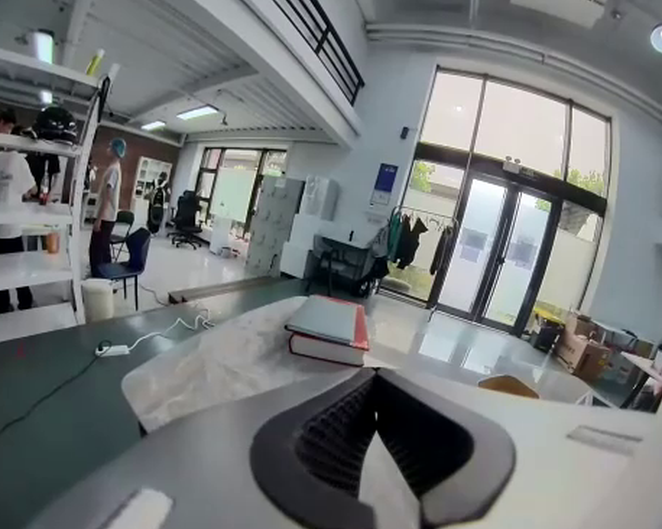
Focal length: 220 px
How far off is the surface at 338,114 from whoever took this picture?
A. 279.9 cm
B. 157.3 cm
A
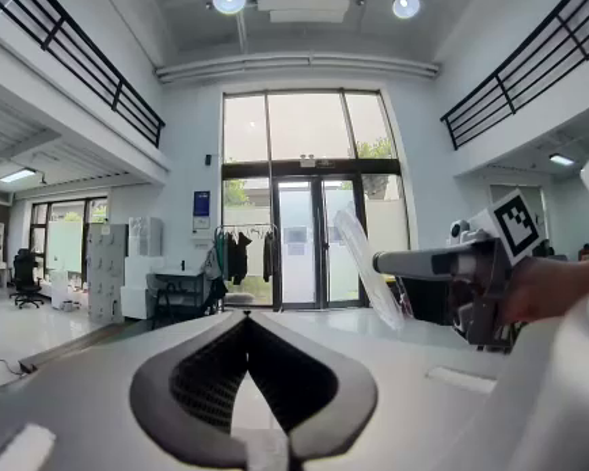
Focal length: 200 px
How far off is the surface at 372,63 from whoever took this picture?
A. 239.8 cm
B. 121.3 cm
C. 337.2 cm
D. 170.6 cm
C
